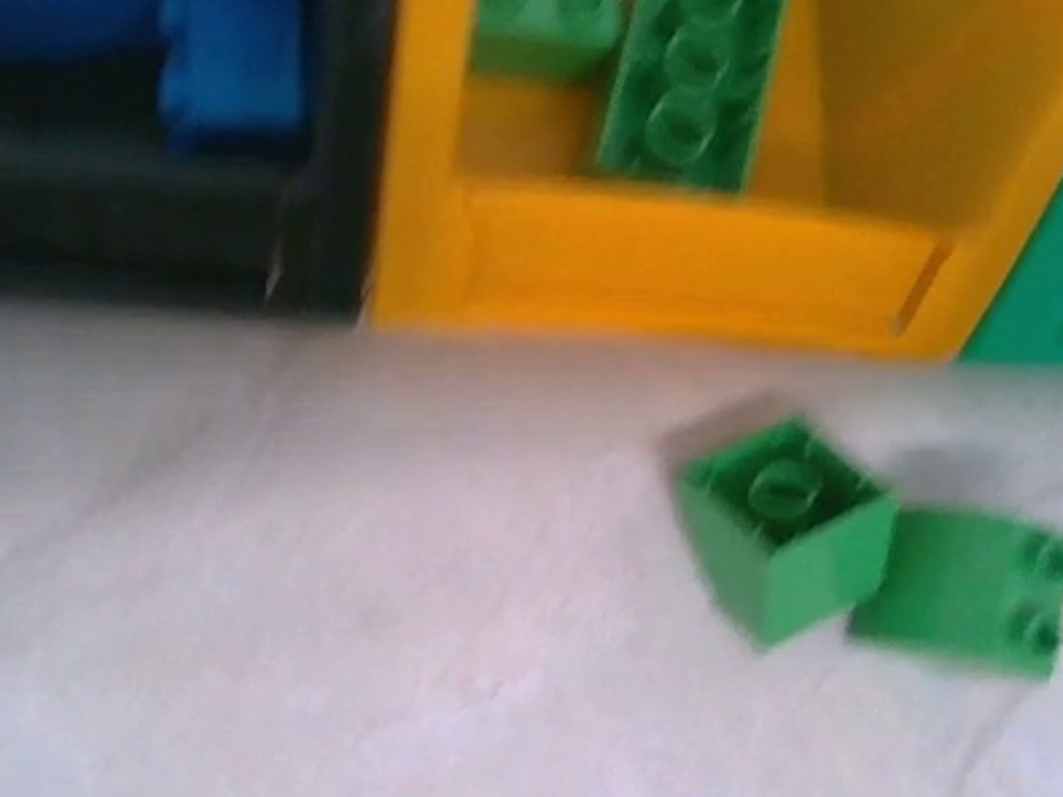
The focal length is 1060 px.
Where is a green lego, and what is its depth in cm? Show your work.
Pixel: (787, 521)
Edges: (752, 436), (836, 614)
Span in the image = sqrt((836 - 752)**2 + (614 - 436)**2) = 197 px
Actual span ~ 4.1 cm
Depth = focal length * actual span / span in the image = 1060 * 4.1 / 197 = 22.1 cm
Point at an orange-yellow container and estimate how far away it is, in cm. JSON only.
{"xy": [959, 28], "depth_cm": 20.1}
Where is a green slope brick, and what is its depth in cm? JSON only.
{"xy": [684, 109], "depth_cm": 21.2}
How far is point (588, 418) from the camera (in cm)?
22.7
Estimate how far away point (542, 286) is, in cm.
18.7
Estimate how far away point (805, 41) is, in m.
0.247
